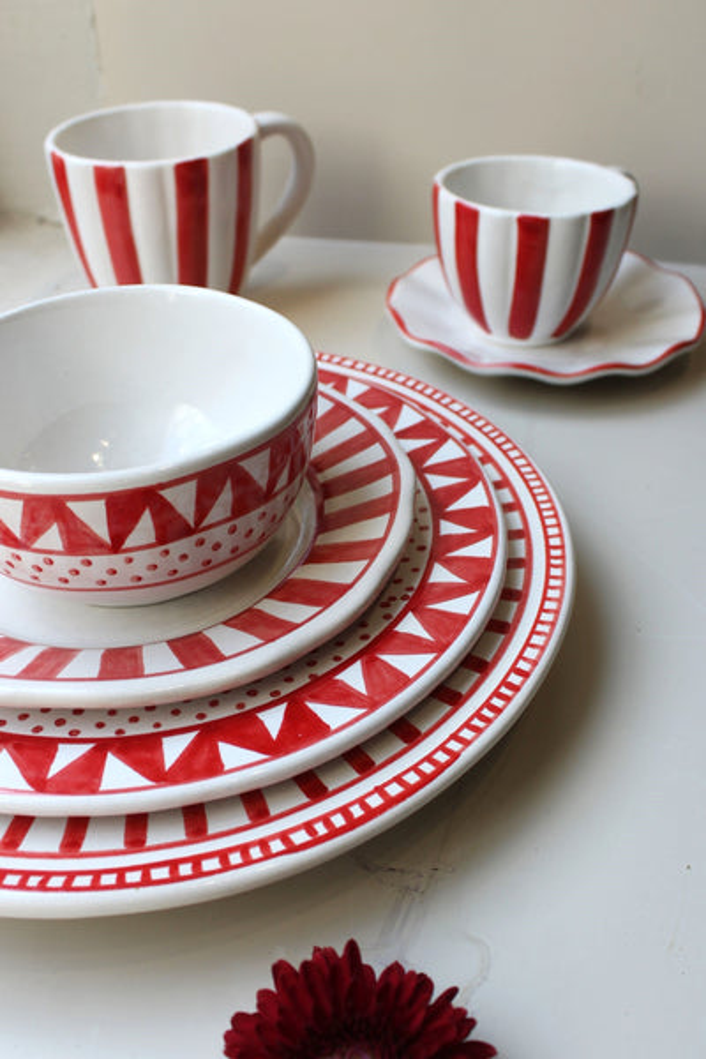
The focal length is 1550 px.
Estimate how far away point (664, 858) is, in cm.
49.9
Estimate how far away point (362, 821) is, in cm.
46.9
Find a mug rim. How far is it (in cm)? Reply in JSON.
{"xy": [143, 108], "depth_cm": 77.3}
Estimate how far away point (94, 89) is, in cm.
86.3
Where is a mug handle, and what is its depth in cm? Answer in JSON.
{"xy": [293, 182], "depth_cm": 79.1}
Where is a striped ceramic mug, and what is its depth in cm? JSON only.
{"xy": [172, 189], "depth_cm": 69.3}
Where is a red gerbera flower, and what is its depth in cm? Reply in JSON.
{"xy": [352, 1015], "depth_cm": 44.6}
